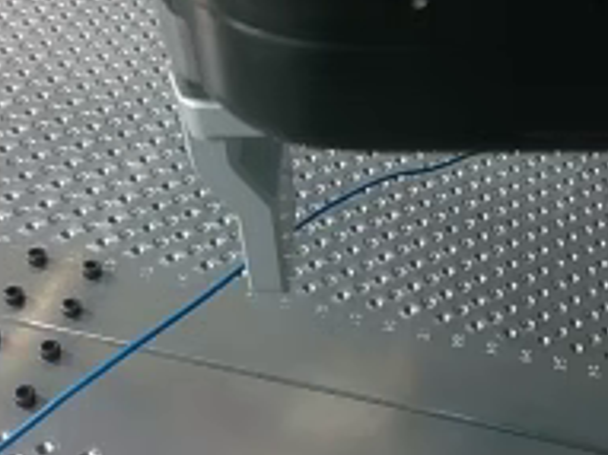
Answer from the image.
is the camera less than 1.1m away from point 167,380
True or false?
True
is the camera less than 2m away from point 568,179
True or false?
True
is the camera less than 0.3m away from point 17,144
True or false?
False
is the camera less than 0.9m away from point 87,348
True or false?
True
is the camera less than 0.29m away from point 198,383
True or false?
False
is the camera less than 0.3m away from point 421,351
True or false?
False
